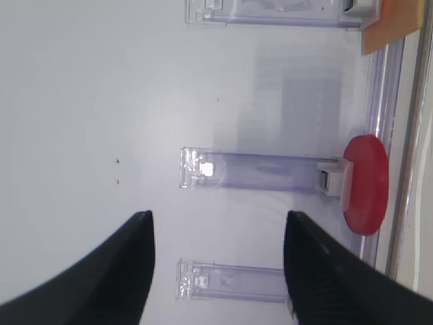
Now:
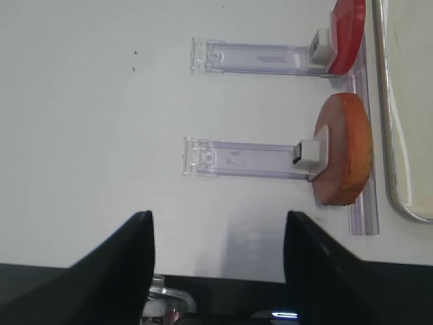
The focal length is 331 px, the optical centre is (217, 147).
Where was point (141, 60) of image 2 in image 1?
[125, 171]
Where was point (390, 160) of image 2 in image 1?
hidden
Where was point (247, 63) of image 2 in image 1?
[245, 175]
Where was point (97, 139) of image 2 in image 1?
hidden
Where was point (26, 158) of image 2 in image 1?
[25, 277]
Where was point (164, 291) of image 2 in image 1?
out of view
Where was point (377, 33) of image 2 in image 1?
[406, 139]
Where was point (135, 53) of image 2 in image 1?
[118, 161]
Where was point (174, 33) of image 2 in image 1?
[159, 136]
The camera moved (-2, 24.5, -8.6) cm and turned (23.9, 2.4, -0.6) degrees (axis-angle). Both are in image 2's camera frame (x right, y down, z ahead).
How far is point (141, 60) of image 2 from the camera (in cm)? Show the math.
Same point in image 1: (125, 171)
Lens distortion: small
Without the rotation = (125, 171) rotated by (-23.9, -2.4, 0.6) degrees = (95, 324)
Shift in y = 324 - 60 = 264 px
Pixels from centre = 324 - 147 = 177 px
Depth = (focal length * move down - pixels from centre * move ahead) / shift = (331 * 24.5 - 177 * (-8.6)) / 264 = (8109.5 - (-1522.2)) / 264 = 9631.7 / 264 = 36.5 cm
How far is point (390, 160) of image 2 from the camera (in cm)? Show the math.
Same point in image 1: hidden, so can't triangulate
Estimated depth ≈ 33.2 cm
